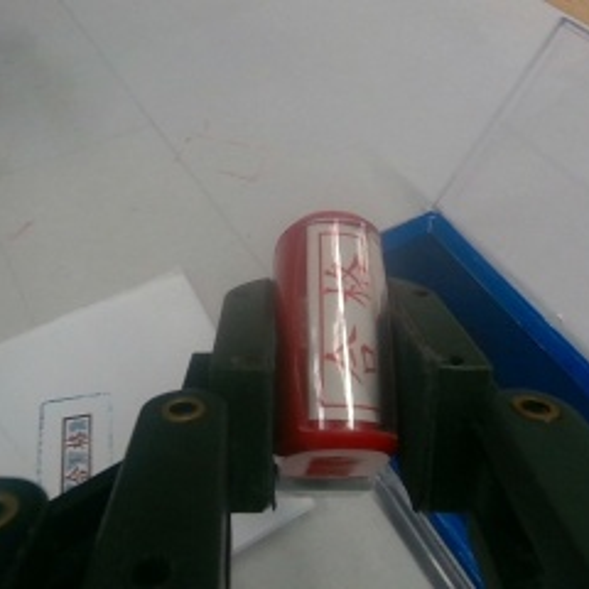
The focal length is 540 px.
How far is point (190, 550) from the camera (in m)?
0.049
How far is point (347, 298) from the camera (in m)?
0.093
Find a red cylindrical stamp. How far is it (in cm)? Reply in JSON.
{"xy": [334, 415], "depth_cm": 8.3}
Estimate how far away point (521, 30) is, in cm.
35.3
